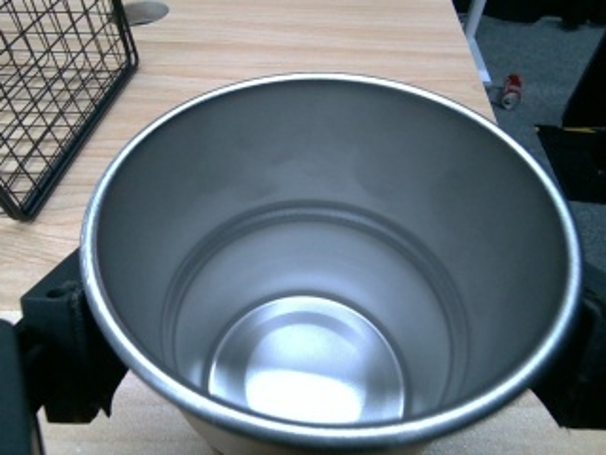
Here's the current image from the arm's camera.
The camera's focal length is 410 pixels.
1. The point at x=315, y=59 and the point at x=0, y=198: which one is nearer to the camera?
the point at x=0, y=198
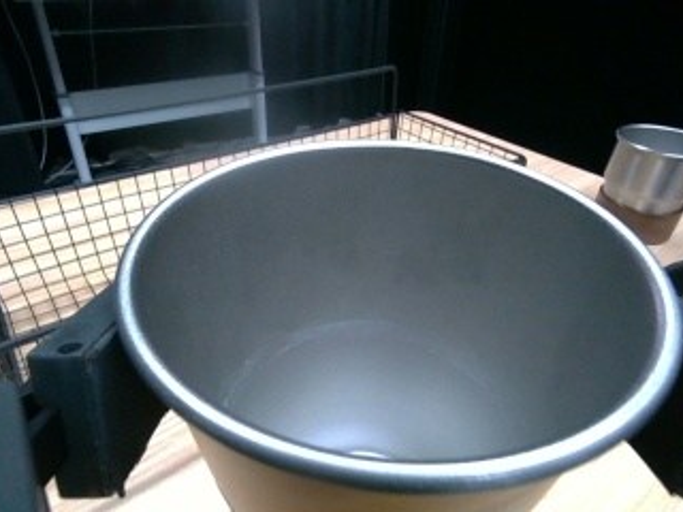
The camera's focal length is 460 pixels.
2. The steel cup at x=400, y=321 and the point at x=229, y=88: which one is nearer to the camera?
the steel cup at x=400, y=321
